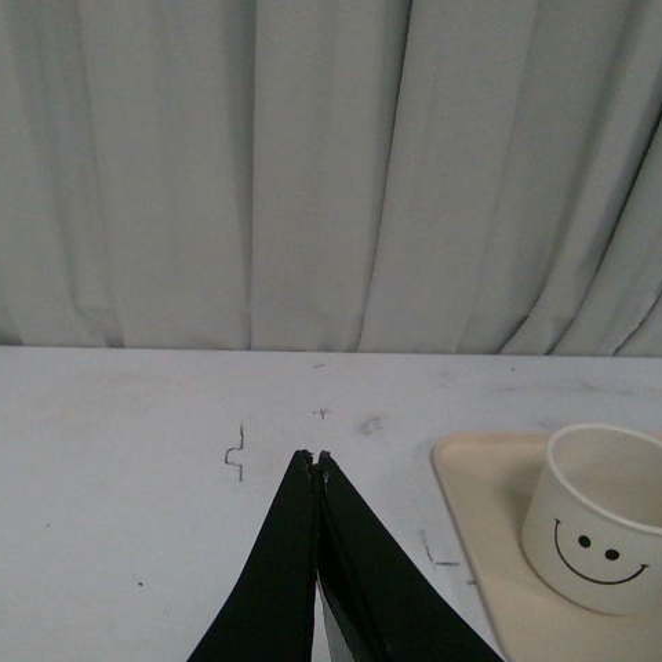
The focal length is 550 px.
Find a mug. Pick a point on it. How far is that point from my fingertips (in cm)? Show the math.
Where the fingertips would meet: at (298, 455), depth: about 10.2 cm
Mug: at (607, 524), depth: about 30.8 cm
Forward = object depth - fingertip depth = 30.8 - 10.2 = 20.6 cm
Right of the fingertips: about 19.3 cm
Down from the fingertips: about 8.3 cm
Distance = sqrt(forward^2 + right^2 + down^2) = sqrt(20.6^2 + 19.3^2 + 8.3^2) = 29.4 cm
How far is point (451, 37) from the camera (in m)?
0.421
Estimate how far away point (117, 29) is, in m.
0.427
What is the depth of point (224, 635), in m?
0.060
